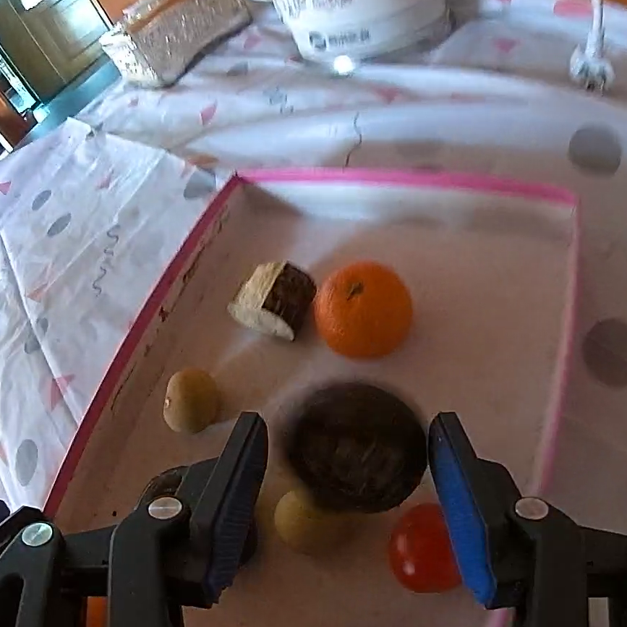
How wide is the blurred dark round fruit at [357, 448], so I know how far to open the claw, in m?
I'd estimate 0.036 meters.

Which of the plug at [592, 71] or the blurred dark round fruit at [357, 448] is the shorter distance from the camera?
The blurred dark round fruit, by the look of it.

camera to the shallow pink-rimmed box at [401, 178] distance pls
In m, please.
0.211 meters or so.

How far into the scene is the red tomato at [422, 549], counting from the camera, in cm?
12.2 centimeters or so.

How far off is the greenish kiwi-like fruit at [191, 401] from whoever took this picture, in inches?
It's 7.0 inches away.

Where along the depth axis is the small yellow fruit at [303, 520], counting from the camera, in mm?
137 millimeters from the camera.

